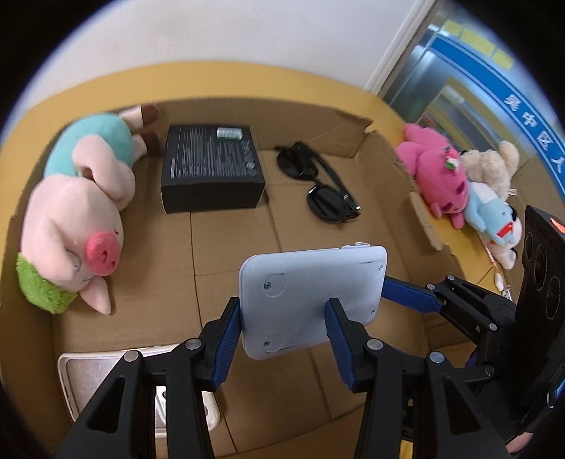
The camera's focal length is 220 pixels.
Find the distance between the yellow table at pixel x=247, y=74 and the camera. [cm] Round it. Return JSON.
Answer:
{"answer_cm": 43}
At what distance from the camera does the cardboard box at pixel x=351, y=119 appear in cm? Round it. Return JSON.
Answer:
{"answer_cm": 27}
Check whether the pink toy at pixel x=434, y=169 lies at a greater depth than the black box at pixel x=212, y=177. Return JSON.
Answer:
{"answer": true}
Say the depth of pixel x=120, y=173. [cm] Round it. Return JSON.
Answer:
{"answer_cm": 13}
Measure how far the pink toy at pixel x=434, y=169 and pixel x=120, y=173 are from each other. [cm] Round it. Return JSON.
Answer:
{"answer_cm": 46}
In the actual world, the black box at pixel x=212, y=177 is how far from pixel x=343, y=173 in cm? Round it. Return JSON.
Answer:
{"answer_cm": 20}
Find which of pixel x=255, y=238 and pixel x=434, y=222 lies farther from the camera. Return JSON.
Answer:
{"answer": "pixel x=434, y=222"}
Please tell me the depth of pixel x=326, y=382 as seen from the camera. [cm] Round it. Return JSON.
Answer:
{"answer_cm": 17}
